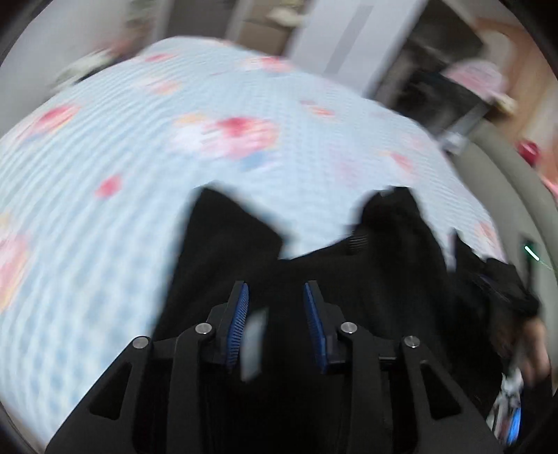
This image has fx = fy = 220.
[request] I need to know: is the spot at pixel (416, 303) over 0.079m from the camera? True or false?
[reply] True.
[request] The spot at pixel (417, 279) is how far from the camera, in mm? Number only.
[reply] 186
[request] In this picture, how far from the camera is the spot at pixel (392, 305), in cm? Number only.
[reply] 17.3
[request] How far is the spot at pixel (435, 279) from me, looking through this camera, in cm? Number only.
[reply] 18.3
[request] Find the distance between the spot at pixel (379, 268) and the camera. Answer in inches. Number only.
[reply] 7.6
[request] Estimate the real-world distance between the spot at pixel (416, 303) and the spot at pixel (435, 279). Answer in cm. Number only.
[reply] 3.8
